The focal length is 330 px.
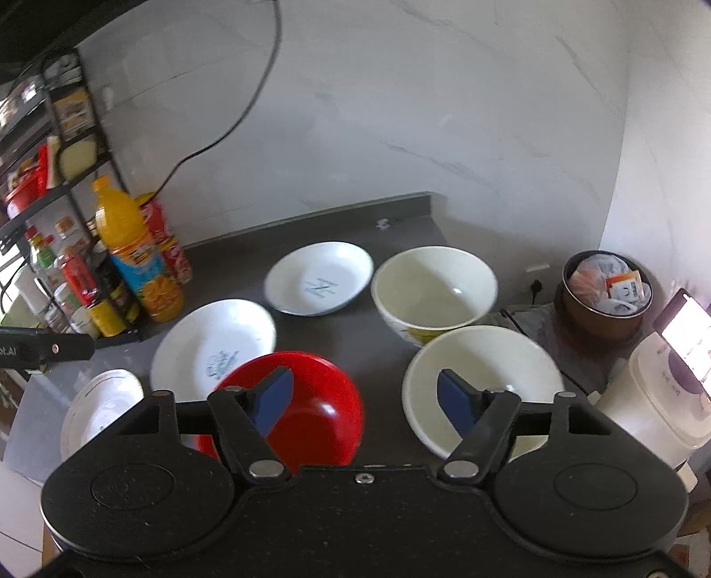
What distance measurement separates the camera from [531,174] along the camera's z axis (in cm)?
65.2

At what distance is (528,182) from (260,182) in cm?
58.3

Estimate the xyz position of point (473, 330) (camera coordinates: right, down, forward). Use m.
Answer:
(0.115, 0.040, 0.338)

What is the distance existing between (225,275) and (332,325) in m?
0.280

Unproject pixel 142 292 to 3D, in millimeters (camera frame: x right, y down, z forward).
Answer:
(-388, 1, 481)

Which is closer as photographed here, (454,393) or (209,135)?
(454,393)

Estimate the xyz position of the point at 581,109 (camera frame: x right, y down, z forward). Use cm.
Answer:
(49.2, -41.7, 54.7)

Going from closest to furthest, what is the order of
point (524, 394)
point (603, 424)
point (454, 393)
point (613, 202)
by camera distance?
point (603, 424) < point (454, 393) < point (524, 394) < point (613, 202)

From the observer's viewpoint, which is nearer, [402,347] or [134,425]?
[134,425]

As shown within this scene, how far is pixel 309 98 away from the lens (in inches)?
19.62

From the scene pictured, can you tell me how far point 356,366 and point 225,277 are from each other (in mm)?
352

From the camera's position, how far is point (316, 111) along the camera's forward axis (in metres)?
0.516

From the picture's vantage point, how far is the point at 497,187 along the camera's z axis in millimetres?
668

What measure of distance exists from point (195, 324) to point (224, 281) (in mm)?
142

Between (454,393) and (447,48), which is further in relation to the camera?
(447,48)

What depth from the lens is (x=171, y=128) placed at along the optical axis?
0.477 meters

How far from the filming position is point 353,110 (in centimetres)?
52.6

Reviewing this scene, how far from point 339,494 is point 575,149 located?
2.772ft

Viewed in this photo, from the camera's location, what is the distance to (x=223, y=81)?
0.446 meters

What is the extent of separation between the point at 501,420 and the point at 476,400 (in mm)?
23

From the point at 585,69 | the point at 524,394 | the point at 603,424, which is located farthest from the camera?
the point at 585,69

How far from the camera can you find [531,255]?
2.675ft

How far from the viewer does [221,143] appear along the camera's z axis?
52.1 cm
